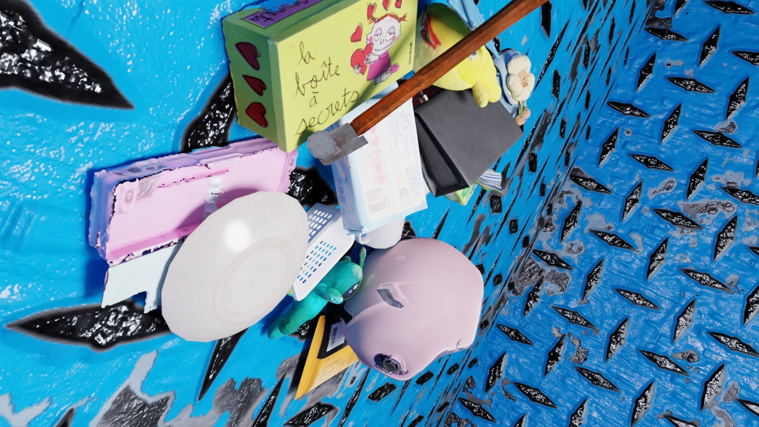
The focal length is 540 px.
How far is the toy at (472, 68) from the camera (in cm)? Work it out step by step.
Endpoints: (416, 30), (501, 91)
Real span ≈ 15.1 cm
Apparent span = √((501 - 416)² + (91 - 30)²) = 105 px
Distance = focal length × real span / apparent span = 540 × 15.1 / 105 = 77.7 cm
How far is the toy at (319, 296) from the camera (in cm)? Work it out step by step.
Endpoints: (270, 338), (366, 249)
Real span ≈ 19.3 cm
Apparent span = √((366 - 270)² + (338 - 249)²) = 131 px
Distance = focal length × real span / apparent span = 540 × 19.3 / 131 = 79.6 cm
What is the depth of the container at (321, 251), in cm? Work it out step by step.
Endpoints: (320, 203), (299, 300)
Real span ≈ 13.5 cm
Apparent span = √((320 - 299)² + (300 - 203)²) = 99 px
Distance = focal length × real span / apparent span = 540 × 13.5 / 99 = 73.6 cm
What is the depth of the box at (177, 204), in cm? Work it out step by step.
Endpoints: (90, 191), (287, 191)
Real span ≈ 19.9 cm
Apparent span = 287 - 90 = 197 px
Distance = focal length × real span / apparent span = 540 × 19.9 / 197 = 54.5 cm
